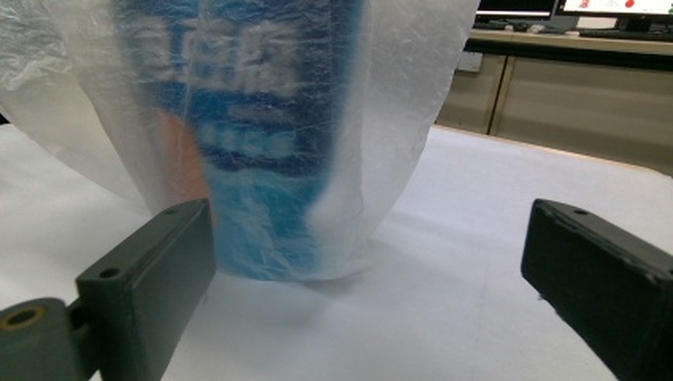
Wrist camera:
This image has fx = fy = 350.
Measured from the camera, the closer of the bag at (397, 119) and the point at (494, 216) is the bag at (397, 119).
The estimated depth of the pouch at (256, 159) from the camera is 19 cm.
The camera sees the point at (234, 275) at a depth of 24 cm.
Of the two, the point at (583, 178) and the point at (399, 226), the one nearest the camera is the point at (399, 226).
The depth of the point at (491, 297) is 23 cm.
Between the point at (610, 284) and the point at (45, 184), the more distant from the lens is the point at (45, 184).
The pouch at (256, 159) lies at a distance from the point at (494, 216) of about 23 cm.
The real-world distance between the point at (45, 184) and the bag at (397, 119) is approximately 36 cm.
